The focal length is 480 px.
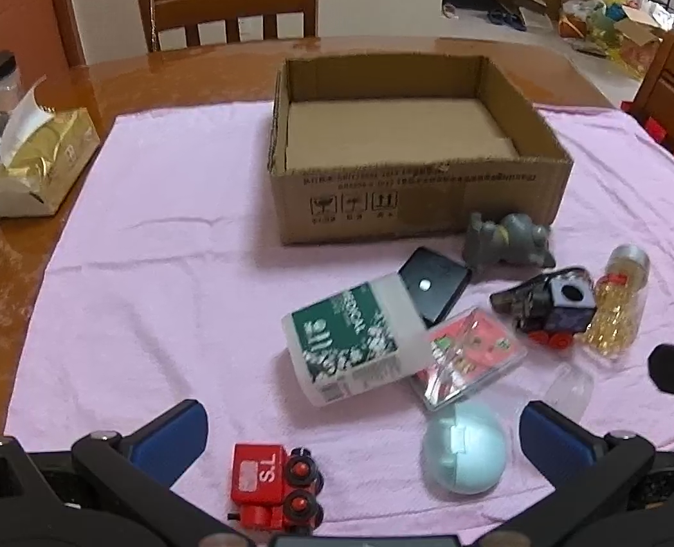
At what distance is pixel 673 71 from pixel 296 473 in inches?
30.78

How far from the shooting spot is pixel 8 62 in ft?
1.398

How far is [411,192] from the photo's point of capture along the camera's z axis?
368 mm

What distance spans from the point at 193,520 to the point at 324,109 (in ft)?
1.708

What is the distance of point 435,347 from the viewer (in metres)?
0.321

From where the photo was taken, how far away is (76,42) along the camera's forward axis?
1.865 metres

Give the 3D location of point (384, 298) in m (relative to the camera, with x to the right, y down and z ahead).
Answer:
(0.030, 0.015, 0.296)

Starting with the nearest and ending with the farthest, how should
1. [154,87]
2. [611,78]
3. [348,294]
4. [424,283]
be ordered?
[348,294] < [424,283] < [154,87] < [611,78]

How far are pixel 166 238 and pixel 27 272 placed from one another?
0.148 meters

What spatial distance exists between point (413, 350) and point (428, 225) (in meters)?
0.148

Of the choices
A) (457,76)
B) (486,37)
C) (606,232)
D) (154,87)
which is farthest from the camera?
(486,37)

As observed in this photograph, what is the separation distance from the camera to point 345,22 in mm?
2051

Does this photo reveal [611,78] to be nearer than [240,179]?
No

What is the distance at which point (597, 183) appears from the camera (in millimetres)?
465

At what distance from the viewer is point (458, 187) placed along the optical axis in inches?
14.45

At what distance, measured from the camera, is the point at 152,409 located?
299mm

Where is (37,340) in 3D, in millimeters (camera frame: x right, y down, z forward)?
(-246, 52, 335)

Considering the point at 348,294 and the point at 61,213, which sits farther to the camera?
the point at 61,213

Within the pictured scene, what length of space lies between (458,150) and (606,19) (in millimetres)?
3331

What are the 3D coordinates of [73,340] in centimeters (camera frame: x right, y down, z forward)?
(-20.9, 5.1, 33.6)

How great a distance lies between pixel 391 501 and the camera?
0.849 ft

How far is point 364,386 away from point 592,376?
0.172m
